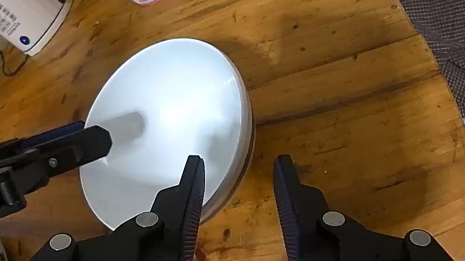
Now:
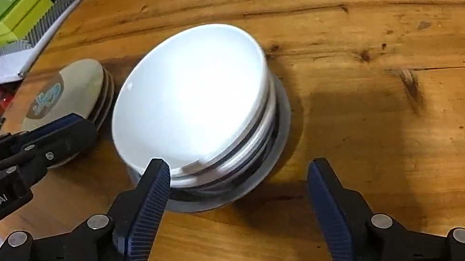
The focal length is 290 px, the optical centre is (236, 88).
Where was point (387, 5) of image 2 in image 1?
hidden
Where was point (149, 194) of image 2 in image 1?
on the gripper
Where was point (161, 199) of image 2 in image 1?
on the gripper
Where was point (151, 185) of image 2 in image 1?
on the gripper
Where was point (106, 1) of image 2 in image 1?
out of view
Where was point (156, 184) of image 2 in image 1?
on the gripper
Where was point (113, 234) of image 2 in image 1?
on the gripper
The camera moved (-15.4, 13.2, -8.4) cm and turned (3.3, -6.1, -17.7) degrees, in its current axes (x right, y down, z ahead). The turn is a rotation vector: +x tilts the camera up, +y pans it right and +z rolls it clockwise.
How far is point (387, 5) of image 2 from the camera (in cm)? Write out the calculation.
In image 1: hidden, so can't triangulate
Depth by eye ≈ 27.3 cm
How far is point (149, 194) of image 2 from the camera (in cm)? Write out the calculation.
In image 1: it moves with the camera, so can't triangulate
Depth by eye ≈ 8.9 cm
